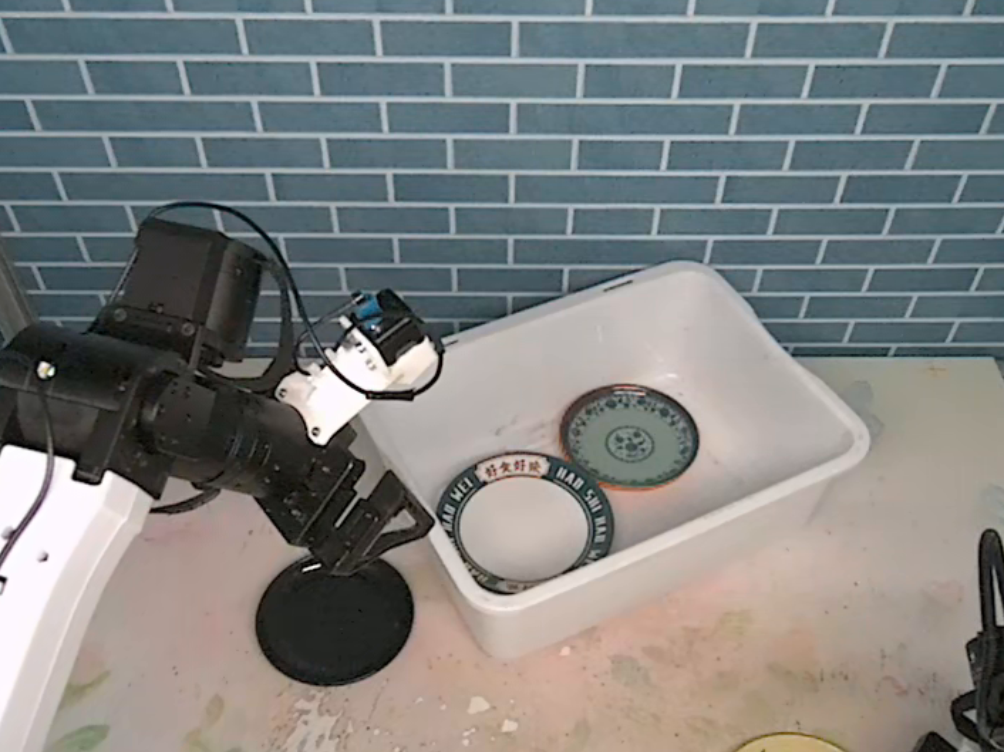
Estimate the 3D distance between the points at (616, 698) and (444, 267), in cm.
51.1
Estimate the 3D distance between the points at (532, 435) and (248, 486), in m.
0.605
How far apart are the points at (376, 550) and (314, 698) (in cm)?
40.3
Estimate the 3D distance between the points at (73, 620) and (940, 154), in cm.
95.3
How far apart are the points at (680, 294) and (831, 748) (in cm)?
48.8
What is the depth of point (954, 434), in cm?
119.6
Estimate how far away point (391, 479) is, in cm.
60.2
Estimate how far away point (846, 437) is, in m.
0.993
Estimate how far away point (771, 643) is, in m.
1.008
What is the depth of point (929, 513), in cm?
110.5
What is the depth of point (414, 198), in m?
1.093
